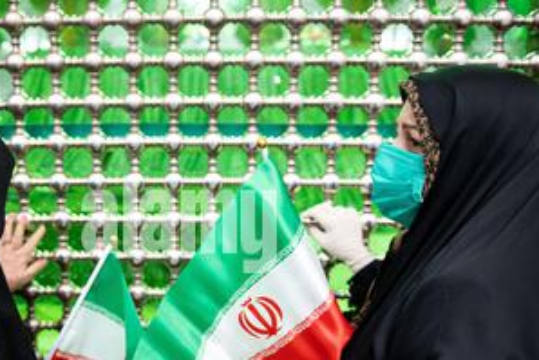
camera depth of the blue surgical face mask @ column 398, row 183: 113 cm
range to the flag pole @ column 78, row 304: 132 cm
